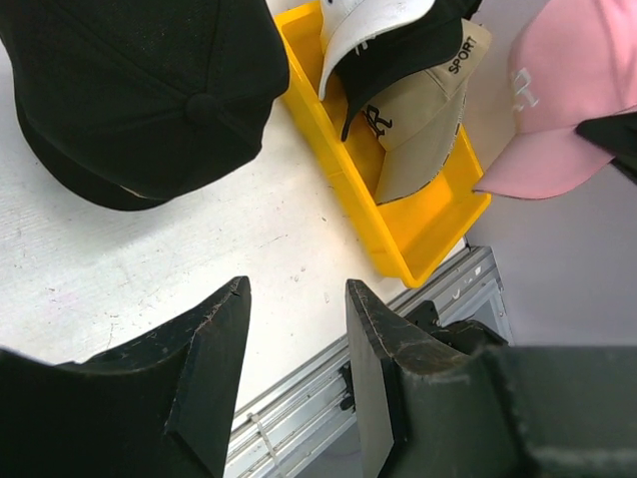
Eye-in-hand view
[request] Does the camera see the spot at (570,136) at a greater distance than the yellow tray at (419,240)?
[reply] Nope.
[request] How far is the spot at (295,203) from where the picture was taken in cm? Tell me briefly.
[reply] Maybe 49.9 cm.
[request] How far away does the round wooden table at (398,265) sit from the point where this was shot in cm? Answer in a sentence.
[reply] I can't tell, because I don't see any round wooden table.
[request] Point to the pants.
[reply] I can't tell, because I don't see any pants.
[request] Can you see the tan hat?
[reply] Yep.
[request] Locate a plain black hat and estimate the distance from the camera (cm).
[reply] (138,89), 18.6 cm
